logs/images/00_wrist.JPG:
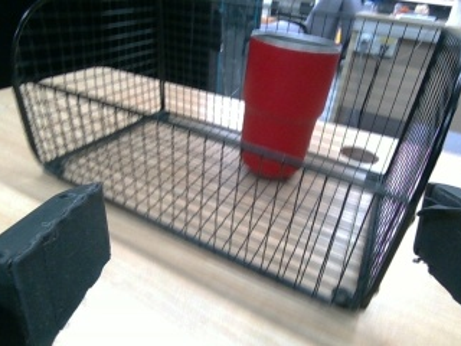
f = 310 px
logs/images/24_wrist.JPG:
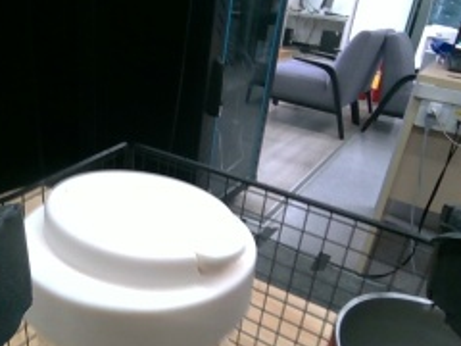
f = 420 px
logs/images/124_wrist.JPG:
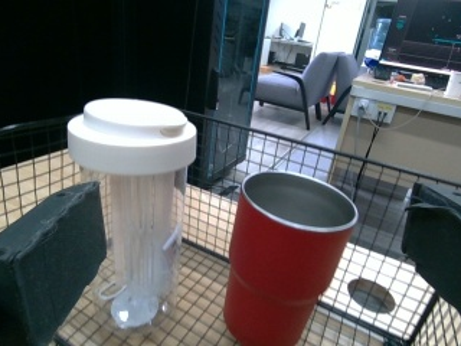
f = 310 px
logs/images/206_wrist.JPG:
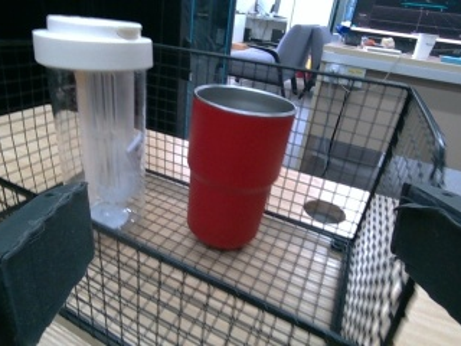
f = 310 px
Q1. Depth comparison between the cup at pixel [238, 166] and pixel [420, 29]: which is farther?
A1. pixel [420, 29]

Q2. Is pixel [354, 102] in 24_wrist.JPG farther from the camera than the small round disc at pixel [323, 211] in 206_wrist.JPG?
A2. yep

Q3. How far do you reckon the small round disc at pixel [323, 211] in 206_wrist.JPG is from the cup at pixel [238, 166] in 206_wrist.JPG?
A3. 18.6 cm

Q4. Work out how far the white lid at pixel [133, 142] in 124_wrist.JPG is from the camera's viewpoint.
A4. 18.4 cm

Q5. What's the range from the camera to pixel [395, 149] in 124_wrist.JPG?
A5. 137.1 cm

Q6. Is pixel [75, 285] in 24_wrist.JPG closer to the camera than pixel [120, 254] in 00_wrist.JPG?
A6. yep

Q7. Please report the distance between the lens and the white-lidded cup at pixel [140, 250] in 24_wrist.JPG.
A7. 12.0 cm

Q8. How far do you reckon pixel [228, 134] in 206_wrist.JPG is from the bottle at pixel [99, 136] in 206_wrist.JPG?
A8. 9.8 cm

